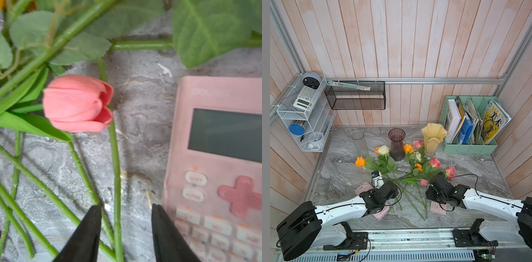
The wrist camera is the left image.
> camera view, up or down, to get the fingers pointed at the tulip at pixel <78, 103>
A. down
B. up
B
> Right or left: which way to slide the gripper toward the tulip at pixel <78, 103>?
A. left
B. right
A
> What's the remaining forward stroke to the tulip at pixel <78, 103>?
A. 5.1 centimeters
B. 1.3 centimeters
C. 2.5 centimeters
C
